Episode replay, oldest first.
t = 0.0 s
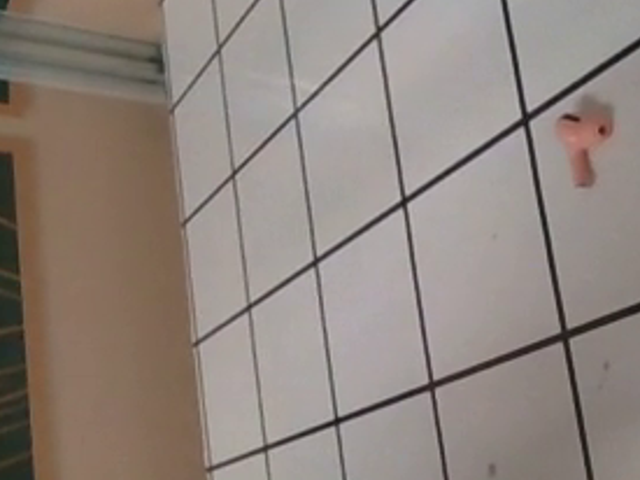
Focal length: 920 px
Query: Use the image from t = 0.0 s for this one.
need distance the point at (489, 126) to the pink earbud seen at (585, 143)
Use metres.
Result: 0.073
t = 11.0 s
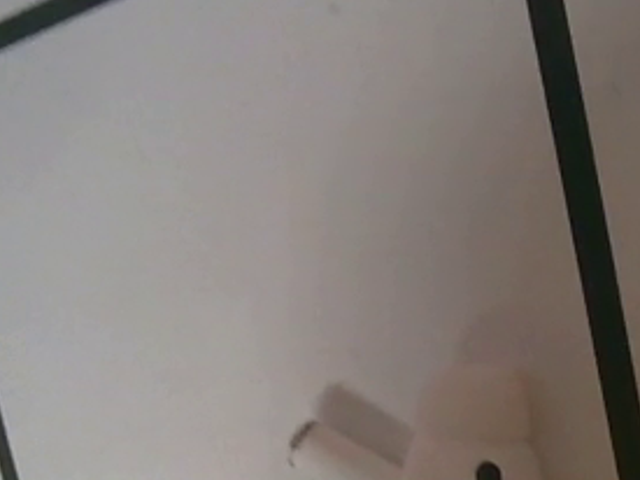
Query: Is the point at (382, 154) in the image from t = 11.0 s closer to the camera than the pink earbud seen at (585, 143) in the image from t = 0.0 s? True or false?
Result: true
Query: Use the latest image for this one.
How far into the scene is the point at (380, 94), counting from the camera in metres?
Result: 0.108
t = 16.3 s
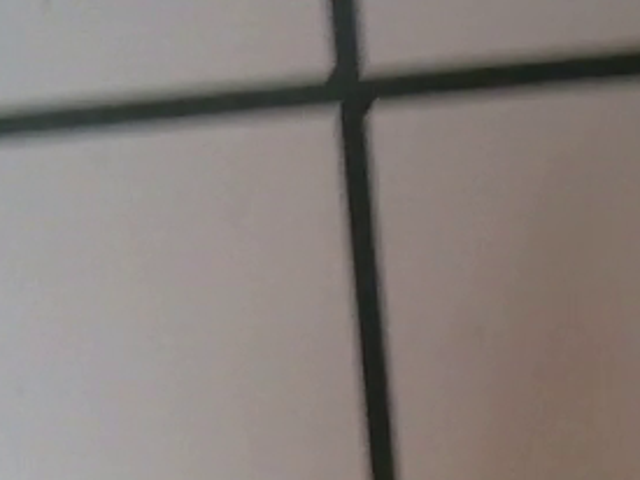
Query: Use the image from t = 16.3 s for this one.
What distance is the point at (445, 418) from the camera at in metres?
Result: 0.113
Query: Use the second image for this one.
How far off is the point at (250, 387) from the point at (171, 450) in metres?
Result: 0.018
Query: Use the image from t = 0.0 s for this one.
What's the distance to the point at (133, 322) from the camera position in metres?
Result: 0.813
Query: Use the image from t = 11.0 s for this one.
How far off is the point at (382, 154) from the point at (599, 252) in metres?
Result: 0.028
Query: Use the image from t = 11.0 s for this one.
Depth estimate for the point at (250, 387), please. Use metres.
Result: 0.121
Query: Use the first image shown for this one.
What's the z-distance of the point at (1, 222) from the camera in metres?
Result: 0.800
